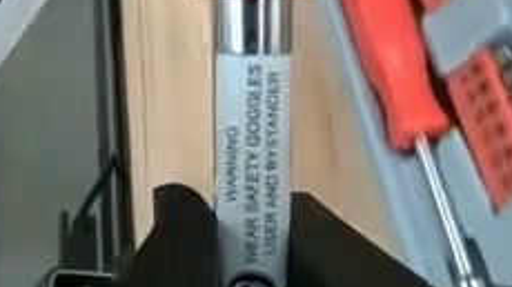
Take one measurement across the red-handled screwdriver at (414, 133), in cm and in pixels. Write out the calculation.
Actual size ≈ 1.9 cm
Edge pixels: (391, 141), (448, 122)
Size in pixels = sqrt((448 - 391)^2 + (141 - 122)^2) = 60 px
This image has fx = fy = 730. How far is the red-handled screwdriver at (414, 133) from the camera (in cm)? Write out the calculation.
Distance = focal length * actual size / size in pixels = 730 * 1.9 / 60 = 23.1 cm
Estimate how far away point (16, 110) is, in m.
2.882
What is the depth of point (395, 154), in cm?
24.2
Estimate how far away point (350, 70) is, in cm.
26.3
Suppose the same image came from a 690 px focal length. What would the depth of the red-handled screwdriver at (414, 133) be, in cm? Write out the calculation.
Distance = focal length * actual size / size in pixels = 690 * 1.9 / 60 = 21.9 cm
